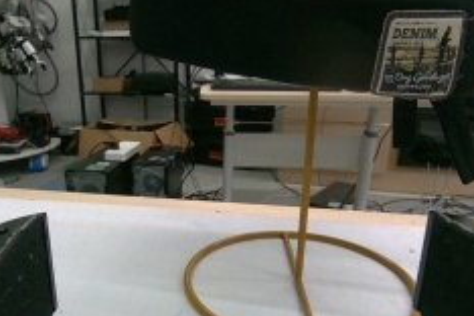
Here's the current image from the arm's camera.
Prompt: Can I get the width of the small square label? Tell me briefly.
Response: Maybe 1.2 inches.

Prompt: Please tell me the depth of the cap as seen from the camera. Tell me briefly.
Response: Approximately 6.9 inches.

